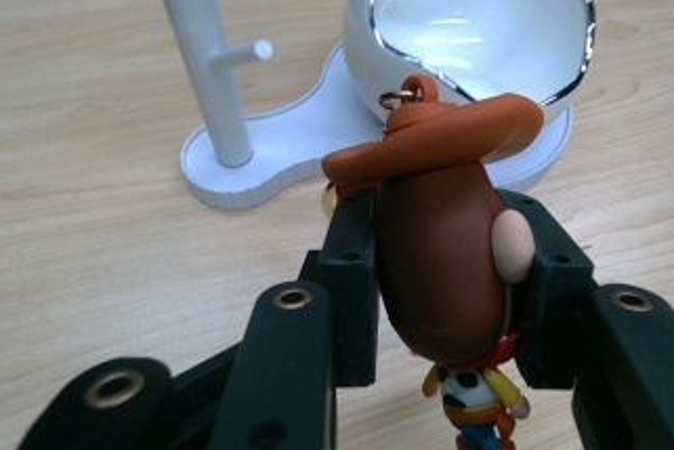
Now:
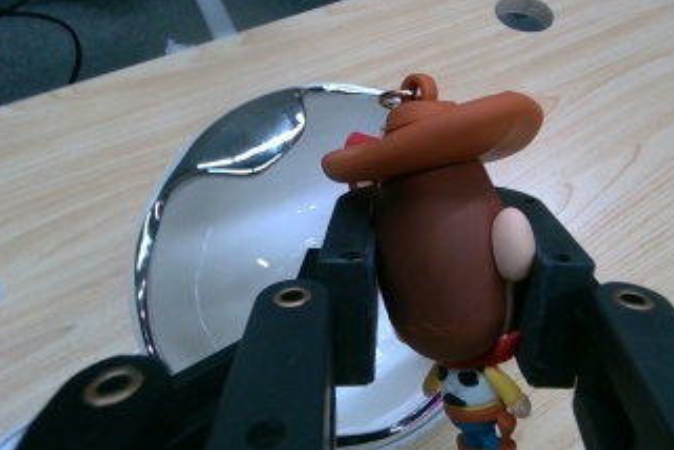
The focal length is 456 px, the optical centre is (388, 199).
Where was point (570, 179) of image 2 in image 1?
[638, 80]
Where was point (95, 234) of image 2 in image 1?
[271, 37]
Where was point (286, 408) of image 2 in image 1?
on the gripper
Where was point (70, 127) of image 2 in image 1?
out of view
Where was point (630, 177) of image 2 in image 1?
out of view
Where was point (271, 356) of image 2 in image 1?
on the gripper
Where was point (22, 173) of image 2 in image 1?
out of view
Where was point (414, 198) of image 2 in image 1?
on the gripper
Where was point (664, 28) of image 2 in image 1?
out of view
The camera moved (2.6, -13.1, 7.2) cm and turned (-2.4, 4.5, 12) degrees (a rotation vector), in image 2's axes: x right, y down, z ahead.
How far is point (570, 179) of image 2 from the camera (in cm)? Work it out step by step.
In image 1: (638, 80)
Lens distortion: small
Without the rotation = (638, 80) rotated by (2.4, -4.5, -12) degrees = (566, 19)
Shift in y = 19 - 179 = -160 px
Pixels from centre = 19 - 199 = -180 px
Depth = (focal length * move down - pixels from centre * move ahead) / shift = (456 * (-13.1) - (-180) * 7.2) / (-160) = (-5973.6 - (-1296)) / (-160) = -4677.6 / (-160) = 29.2 cm
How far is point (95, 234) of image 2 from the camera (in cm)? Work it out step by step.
In image 1: (271, 37)
Lens distortion: small
Without the rotation = (271, 37) rotated by (2.4, -4.5, -12) degrees = (195, 44)
Shift in y = 44 - 234 = -190 px
Pixels from centre = 44 - 199 = -155 px
Depth = (focal length * move down - pixels from centre * move ahead) / shift = (456 * (-13.1) - (-155) * 7.2) / (-190) = (-5973.6 - (-1116)) / (-190) = -4857.6 / (-190) = 25.6 cm
